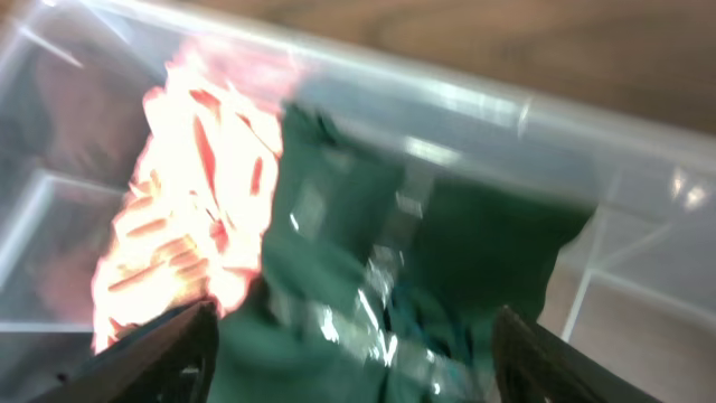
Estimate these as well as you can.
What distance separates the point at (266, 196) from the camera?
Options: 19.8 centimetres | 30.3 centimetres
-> 19.8 centimetres
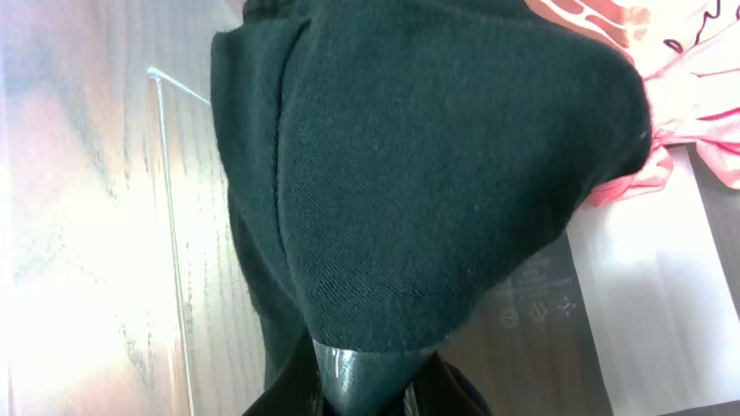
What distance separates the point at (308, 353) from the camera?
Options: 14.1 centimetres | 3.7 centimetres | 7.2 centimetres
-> 7.2 centimetres
